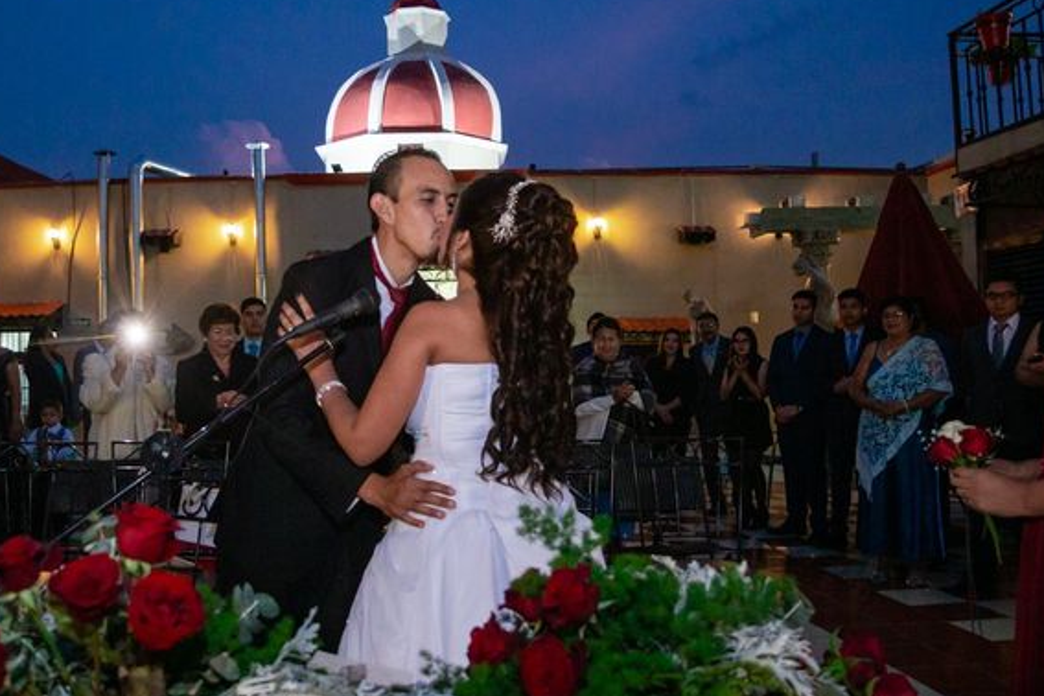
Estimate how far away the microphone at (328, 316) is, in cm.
241.0
